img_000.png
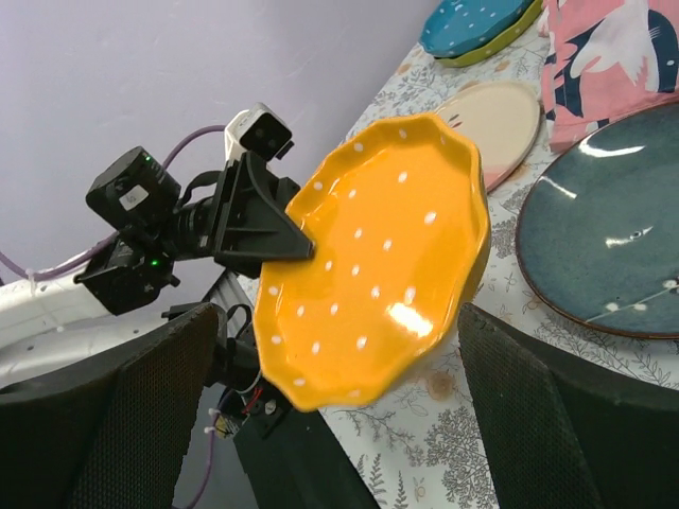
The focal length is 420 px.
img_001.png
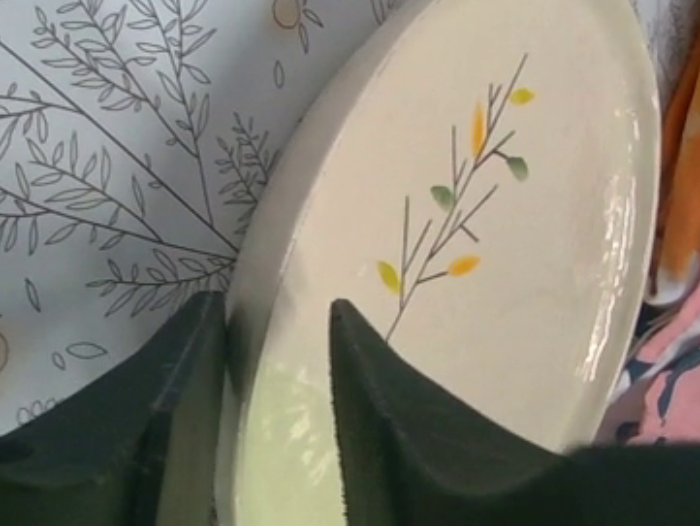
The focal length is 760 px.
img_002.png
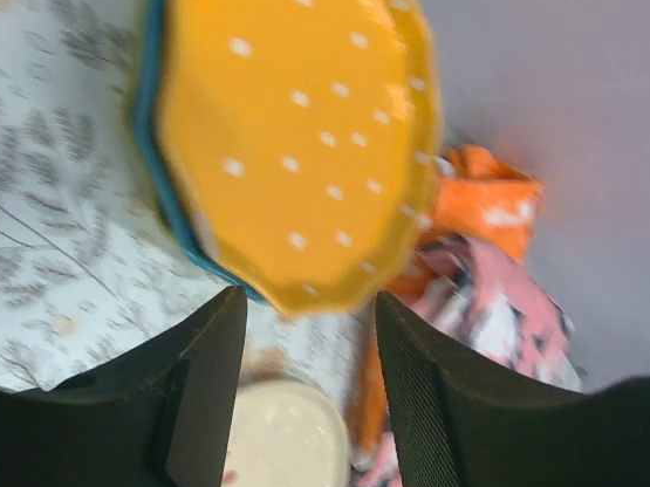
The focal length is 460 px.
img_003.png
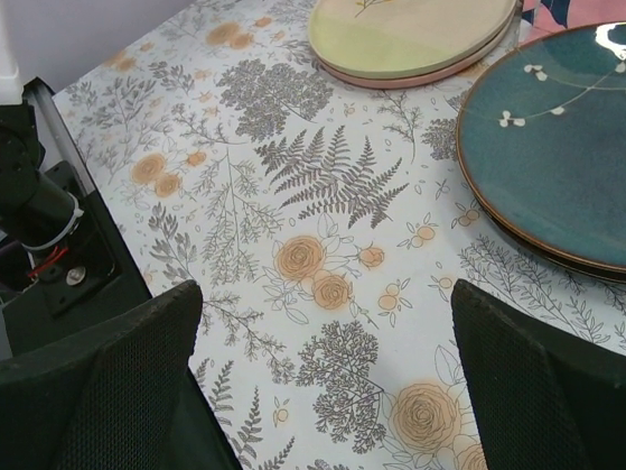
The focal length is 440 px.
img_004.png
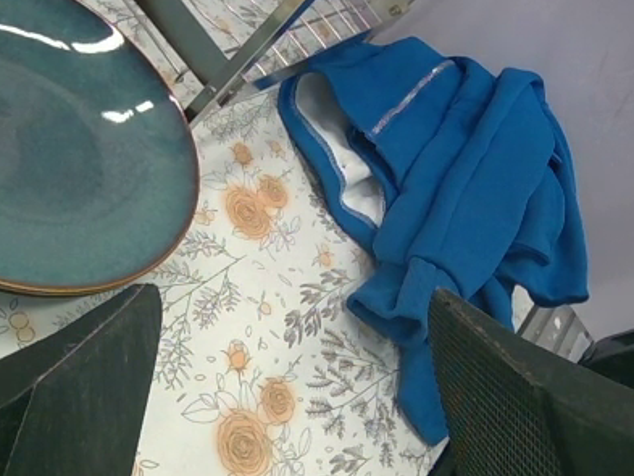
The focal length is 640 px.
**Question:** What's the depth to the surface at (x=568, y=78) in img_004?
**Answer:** 27.9 inches

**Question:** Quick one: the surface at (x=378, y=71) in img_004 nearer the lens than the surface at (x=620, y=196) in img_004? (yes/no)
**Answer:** yes

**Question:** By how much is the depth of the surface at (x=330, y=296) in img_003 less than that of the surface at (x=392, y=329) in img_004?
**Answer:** 6.7 inches

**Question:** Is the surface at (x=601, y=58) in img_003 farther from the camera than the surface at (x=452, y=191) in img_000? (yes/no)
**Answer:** yes

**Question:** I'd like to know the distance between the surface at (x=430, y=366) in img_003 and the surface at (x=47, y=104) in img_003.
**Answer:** 23.5 inches

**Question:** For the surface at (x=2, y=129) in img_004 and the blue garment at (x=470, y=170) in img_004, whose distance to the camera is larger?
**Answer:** the blue garment at (x=470, y=170) in img_004

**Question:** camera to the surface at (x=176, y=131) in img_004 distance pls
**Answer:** 15.9 inches

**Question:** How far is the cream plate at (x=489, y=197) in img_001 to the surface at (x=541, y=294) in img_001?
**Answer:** 2.3 inches

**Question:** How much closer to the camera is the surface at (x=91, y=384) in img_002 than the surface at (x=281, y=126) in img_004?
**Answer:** 19.1 inches

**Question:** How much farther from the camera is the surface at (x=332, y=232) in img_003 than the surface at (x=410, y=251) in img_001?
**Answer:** 5.7 inches

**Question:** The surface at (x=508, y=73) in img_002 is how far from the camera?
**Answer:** 13.8 inches

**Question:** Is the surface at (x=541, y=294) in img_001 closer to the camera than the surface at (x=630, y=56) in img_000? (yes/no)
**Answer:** yes

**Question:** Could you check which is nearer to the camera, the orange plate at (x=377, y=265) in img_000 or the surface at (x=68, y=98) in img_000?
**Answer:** the orange plate at (x=377, y=265) in img_000

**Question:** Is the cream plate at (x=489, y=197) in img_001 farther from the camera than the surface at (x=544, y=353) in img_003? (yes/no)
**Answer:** yes

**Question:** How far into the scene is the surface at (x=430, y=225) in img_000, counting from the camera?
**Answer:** 9.4 inches

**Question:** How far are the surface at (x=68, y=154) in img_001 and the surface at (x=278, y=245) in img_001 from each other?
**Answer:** 1.8 inches

